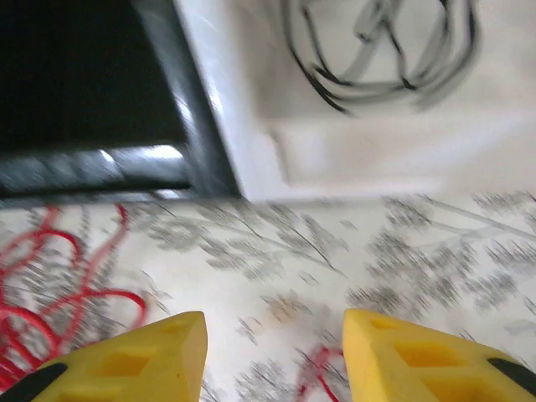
1. Is the straight-line separation between the white bin at pixel (352, 142) and the gripper's fingertips at most 0.11 m?
[1] No
[2] Yes
2
2. Does the black bin at pixel (92, 92) have to move left or right to be centred horizontally in the picture?
[1] left
[2] right
2
3. The white bin at pixel (352, 142) is fixed. To meet it, should the black bin at pixel (92, 92) go farther from the camera or closer to the camera? Choose one of those two.
[1] farther
[2] closer
2
